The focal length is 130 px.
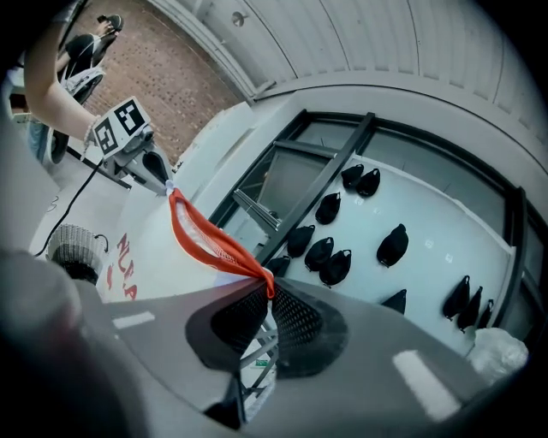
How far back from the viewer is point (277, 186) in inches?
58.85

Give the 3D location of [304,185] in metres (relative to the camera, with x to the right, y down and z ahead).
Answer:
(0.325, -0.267, 1.236)

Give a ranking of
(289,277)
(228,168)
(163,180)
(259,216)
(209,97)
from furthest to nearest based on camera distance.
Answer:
(209,97)
(228,168)
(259,216)
(289,277)
(163,180)

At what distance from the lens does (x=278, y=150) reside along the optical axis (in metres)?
1.525

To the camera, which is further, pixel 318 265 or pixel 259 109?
pixel 259 109

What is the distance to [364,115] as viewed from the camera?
1021 millimetres

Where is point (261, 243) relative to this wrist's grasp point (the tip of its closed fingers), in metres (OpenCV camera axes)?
(-0.090, 0.262, 1.192)

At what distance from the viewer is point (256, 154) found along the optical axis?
1.494 m

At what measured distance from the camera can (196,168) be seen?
1182mm

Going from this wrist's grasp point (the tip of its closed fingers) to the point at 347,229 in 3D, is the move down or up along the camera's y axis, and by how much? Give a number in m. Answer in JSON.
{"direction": "down", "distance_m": 0.065}

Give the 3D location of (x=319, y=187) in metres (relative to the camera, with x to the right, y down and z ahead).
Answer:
(0.358, -0.182, 0.917)

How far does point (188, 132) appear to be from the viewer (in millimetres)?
1727

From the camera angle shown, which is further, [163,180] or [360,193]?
[360,193]

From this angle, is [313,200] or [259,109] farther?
[259,109]

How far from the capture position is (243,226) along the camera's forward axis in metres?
1.543

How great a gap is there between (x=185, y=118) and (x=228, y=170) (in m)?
1.371

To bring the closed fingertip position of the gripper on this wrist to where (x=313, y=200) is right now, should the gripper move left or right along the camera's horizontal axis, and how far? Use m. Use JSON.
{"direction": "right", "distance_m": 0.315}

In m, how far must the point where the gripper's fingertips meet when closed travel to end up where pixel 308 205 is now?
0.852

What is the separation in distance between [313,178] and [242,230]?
0.978 m

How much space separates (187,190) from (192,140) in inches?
48.31

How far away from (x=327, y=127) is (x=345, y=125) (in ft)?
0.761

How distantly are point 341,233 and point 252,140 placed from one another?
1310 millimetres

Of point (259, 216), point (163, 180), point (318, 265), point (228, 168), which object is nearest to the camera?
point (163, 180)

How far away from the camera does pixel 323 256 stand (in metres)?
0.747

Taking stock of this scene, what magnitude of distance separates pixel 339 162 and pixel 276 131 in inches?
38.01

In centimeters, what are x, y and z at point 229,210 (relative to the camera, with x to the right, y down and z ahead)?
(-53.6, -3.1, 161.4)

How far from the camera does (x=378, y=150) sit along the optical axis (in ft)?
3.164
